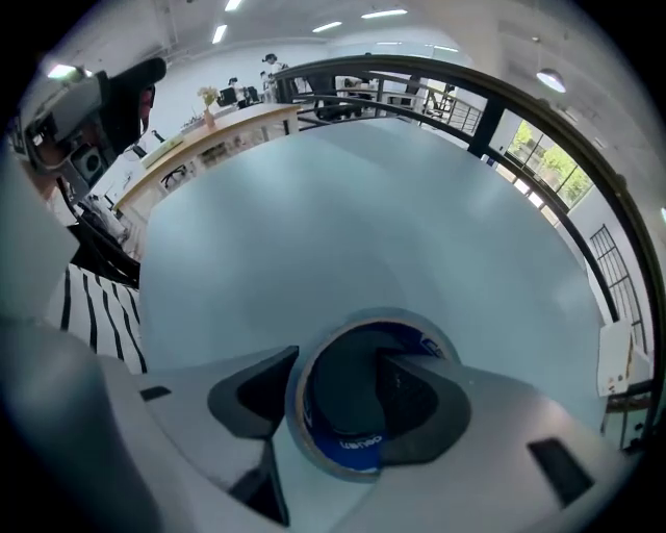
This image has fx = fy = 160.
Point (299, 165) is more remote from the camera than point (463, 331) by 137 mm.
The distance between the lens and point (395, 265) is 160 mm.
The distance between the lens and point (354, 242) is 174 mm.
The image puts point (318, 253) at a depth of 168 mm.
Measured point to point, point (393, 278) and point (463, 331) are 92 mm apart.
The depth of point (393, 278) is 153 mm.
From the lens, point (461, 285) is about 148 mm away.
